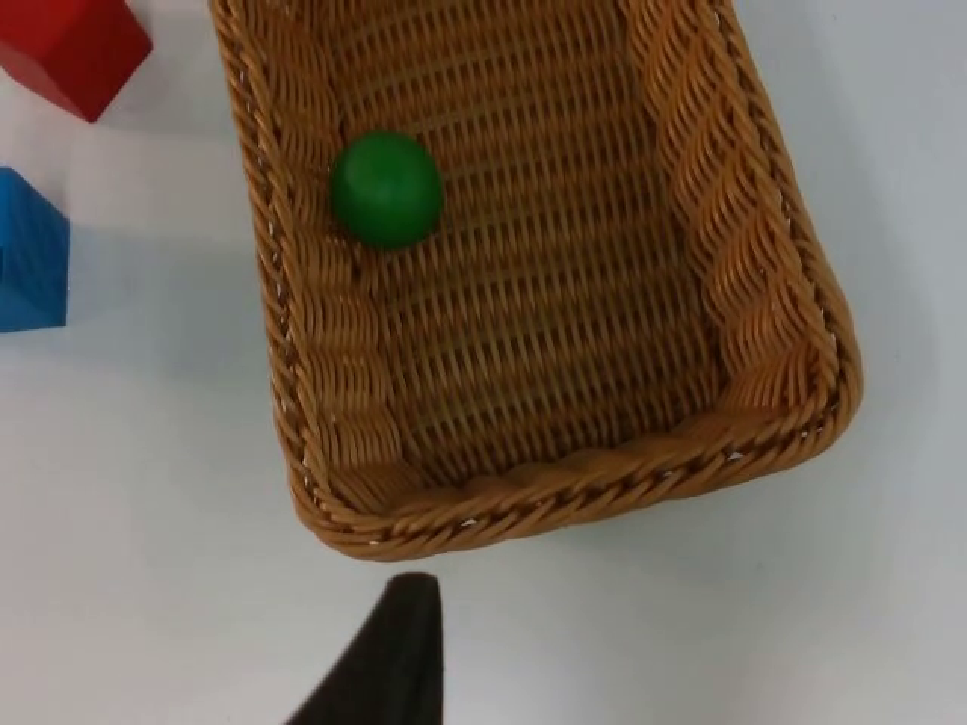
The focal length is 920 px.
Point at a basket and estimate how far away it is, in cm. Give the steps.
Position in the image: (757, 271)
Endpoints: (261, 287), (803, 201)
Apparent span = √((803 - 261)² + (287 - 201)²) = 549 px
True span ≈ 18.9 cm
Depth = focal length × true span / apparent span = 920 × 18.9 / 549 = 31.7 cm
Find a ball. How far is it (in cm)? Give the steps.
Position in the image: (387, 186)
Endpoints: (386, 132), (386, 249)
Apparent span = 249 - 132 = 117 px
True span ≈ 4.4 cm
Depth = focal length × true span / apparent span = 920 × 4.4 / 117 = 34.6 cm
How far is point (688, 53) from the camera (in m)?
0.36
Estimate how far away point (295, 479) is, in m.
0.30
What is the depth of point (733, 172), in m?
0.34
